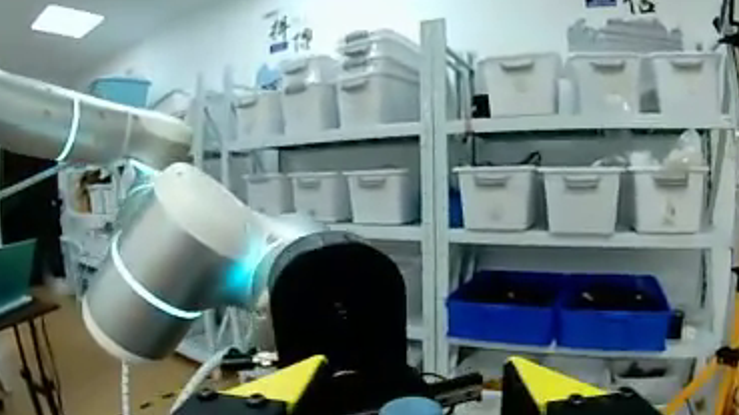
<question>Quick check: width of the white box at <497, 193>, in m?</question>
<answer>About 0.254 m</answer>
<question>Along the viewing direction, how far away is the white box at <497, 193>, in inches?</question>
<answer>About 58.7 in</answer>
